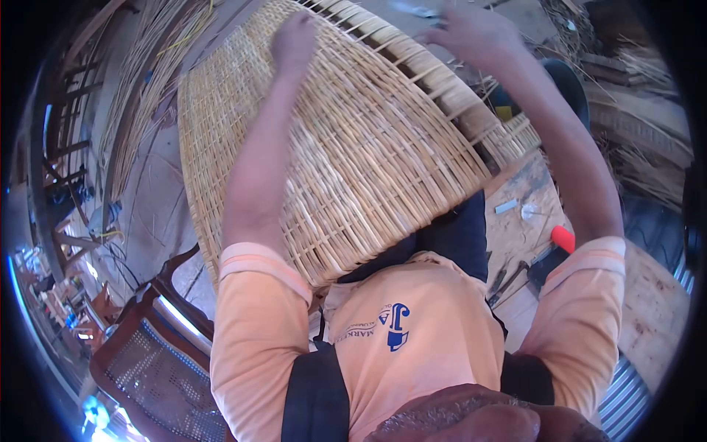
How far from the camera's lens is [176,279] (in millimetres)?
1098

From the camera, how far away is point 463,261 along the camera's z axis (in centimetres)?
41.7

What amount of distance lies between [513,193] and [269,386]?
2.086ft

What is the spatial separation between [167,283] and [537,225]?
1240 mm

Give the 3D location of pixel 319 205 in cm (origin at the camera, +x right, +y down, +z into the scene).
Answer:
(-5.2, -1.8, 33.6)

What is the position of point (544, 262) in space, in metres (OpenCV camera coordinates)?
(0.653, 0.154, 0.563)

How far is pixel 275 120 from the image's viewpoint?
269 mm

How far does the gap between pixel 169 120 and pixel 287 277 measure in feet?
3.313

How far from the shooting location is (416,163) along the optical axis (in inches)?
11.69

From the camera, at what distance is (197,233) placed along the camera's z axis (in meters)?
0.370

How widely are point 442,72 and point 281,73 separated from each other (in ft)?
0.821

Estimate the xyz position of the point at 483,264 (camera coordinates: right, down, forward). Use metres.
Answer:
(0.277, 0.100, 0.426)

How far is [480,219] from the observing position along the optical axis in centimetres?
42.4

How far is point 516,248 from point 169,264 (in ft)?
3.905

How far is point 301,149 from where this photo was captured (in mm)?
353

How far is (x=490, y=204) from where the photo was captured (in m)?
0.510

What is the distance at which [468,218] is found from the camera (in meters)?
0.416
